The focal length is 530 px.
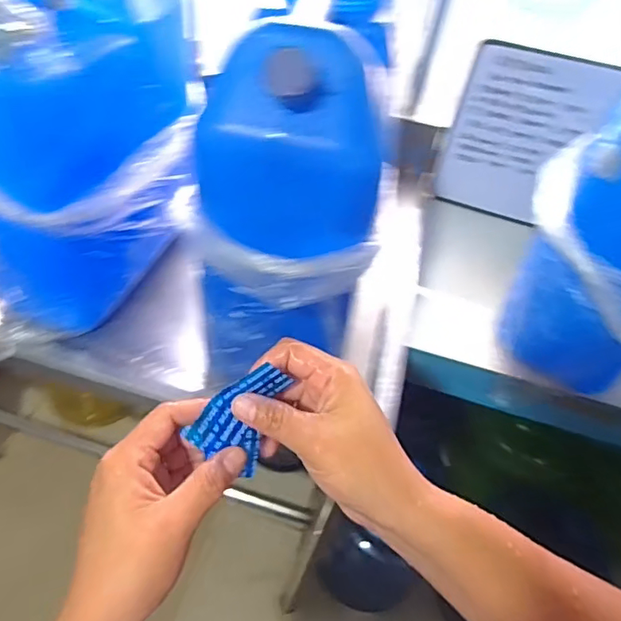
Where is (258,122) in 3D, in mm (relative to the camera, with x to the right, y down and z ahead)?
(-40, -145, 383)

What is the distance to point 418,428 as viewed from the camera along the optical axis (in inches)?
58.44

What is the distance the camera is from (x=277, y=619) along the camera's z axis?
129.4cm

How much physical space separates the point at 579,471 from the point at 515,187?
71.9 centimetres

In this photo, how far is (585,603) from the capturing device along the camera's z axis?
1.052ft

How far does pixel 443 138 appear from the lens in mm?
932

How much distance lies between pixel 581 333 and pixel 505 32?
1.610ft

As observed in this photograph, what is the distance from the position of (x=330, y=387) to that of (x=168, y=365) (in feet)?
1.36

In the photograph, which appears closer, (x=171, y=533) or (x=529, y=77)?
(x=171, y=533)

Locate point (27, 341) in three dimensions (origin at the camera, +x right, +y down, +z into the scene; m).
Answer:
(-0.352, 0.033, 0.645)

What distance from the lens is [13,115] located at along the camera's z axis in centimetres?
43.2

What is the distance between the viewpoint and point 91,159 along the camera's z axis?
0.51 metres

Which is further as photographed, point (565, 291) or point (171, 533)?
point (565, 291)

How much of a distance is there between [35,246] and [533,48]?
0.78 meters

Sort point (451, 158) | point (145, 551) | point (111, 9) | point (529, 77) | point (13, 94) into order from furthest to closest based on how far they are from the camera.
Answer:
1. point (451, 158)
2. point (529, 77)
3. point (111, 9)
4. point (13, 94)
5. point (145, 551)

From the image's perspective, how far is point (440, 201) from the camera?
3.274ft

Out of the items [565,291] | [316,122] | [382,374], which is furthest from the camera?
[382,374]

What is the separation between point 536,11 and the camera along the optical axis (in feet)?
2.53

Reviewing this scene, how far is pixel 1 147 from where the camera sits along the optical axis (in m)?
0.45

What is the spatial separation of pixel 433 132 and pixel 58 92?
676 millimetres

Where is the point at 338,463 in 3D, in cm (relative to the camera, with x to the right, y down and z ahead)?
(1.4, 8.1, 30.2)

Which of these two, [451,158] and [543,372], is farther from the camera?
[451,158]

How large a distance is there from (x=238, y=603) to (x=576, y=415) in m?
0.90
